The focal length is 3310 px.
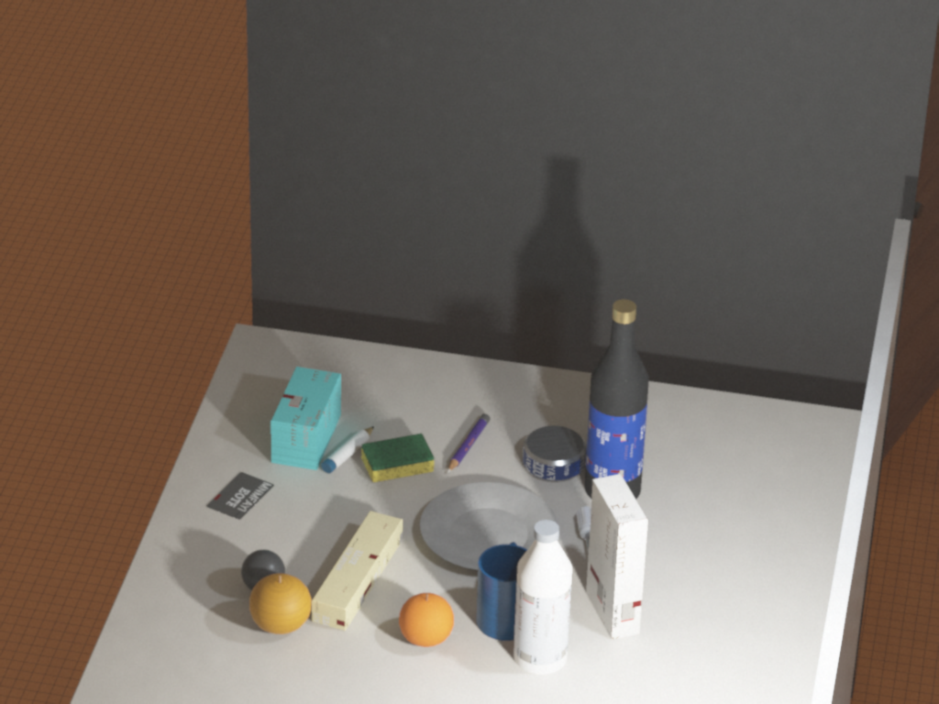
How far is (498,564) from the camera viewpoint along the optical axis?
164.84 inches

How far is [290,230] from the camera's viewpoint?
4745mm

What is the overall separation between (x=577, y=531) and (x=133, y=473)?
51.30 inches

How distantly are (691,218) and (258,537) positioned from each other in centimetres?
77.5

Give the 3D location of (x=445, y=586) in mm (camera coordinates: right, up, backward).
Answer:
(-31, -301, -4254)

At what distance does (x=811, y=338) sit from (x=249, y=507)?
86.2 cm

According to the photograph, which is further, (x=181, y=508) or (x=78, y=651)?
(x=78, y=651)

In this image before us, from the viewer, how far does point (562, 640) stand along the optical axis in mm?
4106

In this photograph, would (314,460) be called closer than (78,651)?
Yes

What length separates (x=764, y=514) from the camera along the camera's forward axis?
438.5 centimetres

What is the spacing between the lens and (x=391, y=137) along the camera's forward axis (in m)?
4.62

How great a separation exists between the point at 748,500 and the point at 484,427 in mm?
378

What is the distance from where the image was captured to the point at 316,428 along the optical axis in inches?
172.98

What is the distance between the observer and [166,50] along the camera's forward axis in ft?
21.35

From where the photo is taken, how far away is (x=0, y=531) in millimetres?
5324

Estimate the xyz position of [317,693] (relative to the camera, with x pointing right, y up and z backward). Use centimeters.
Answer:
(-18.8, -42.2, -408.6)

